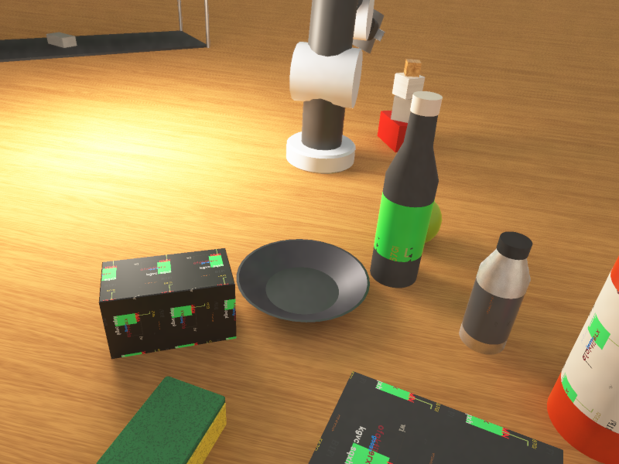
Distance (the box at pixel (167, 301), the bottle at pixel (408, 198)): 27.4 cm.
nearer the camera, the cube at pixel (412, 68) or the bottle at pixel (408, 198): The bottle.
camera distance difference the surface at (373, 333) vs the box at pixel (167, 301): 7.1 cm.
the surface at (435, 47) vs the surface at (216, 264) farther: The surface at (435, 47).
the surface at (56, 360) camera depth: 47.7 cm.
